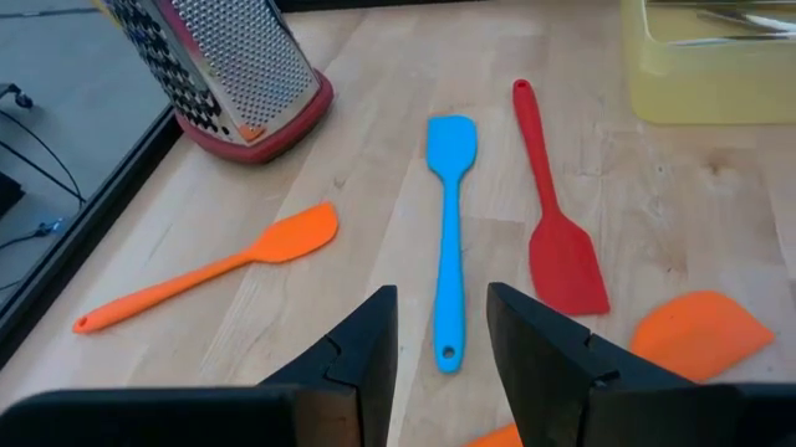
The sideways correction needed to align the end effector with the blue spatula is 22 mm to the right.
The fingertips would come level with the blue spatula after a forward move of 164 mm.
